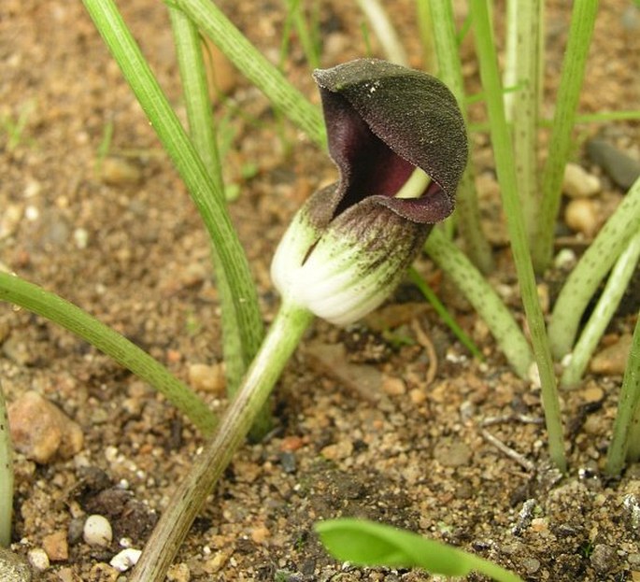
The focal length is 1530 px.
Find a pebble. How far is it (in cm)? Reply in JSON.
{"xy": [346, 370], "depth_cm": 25.1}
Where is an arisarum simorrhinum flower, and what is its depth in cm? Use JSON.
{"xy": [372, 188], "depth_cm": 23.4}
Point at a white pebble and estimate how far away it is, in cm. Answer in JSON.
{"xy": [579, 182], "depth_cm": 27.4}
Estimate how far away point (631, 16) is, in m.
0.311
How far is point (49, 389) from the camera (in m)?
0.248
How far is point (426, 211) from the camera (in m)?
0.220
